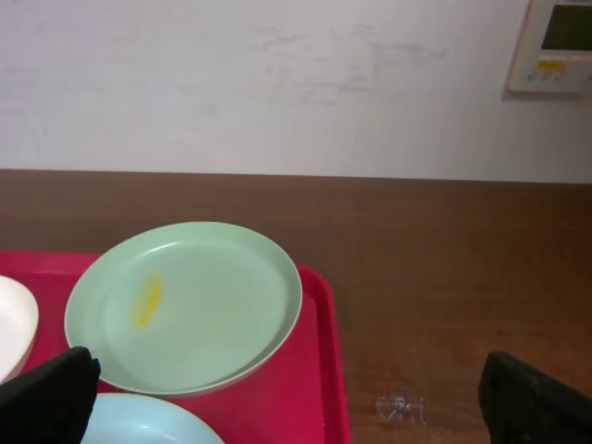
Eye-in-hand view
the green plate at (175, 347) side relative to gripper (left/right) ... left
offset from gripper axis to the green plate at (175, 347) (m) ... 0.09 left, 0.15 down
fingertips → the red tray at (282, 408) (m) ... 0.20
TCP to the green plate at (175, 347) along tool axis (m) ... 0.17
